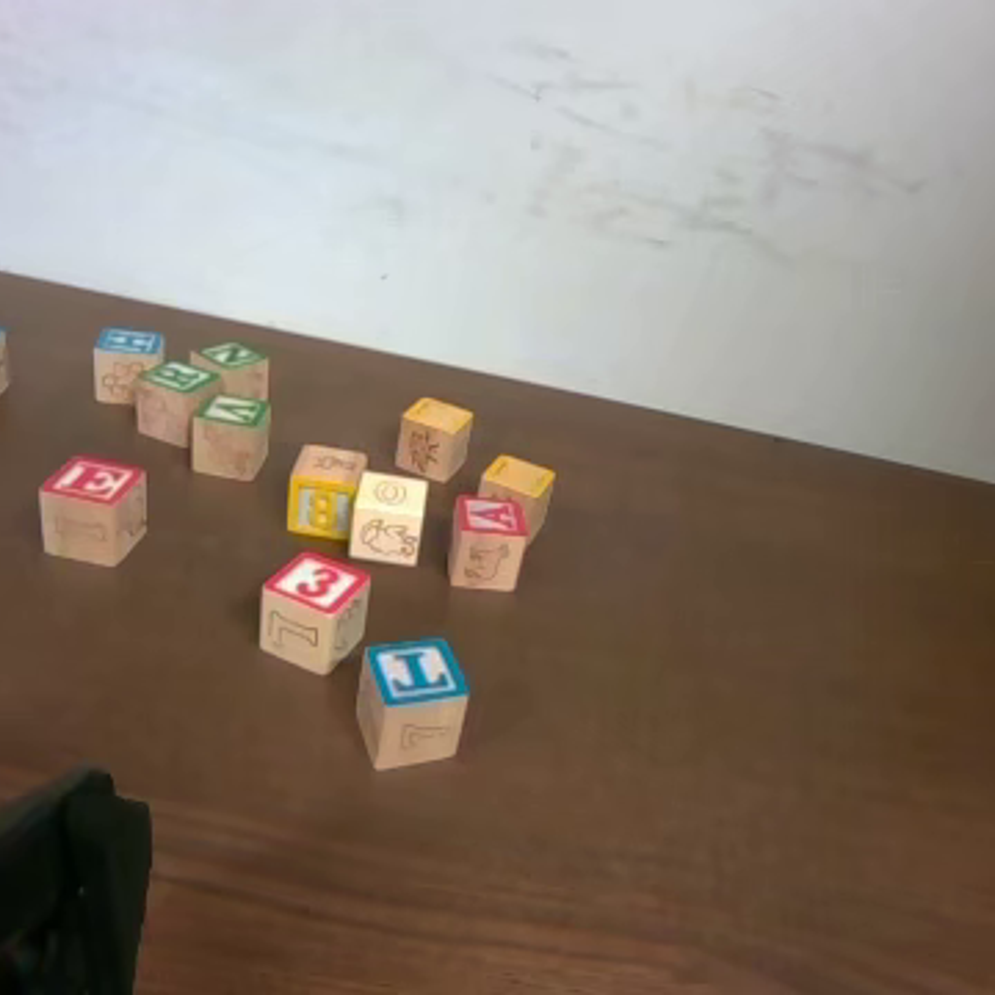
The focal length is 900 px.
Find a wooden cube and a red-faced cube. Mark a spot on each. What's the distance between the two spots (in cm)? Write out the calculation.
Wooden cube: pixel (92, 496), depth ≈ 35.2 cm
Red-faced cube: pixel (319, 592), depth ≈ 33.2 cm
Gap across the image ≈ 10.2 cm
Depth gap = 35.2 - 33.2 = 2.0 cm
Total distance = sqrt(gap across the image^2 + depth gap^2) = sqrt(10.2^2 + 2.0^2) = 10.4 cm
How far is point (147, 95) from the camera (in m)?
0.534
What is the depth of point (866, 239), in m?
0.574
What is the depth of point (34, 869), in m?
0.076
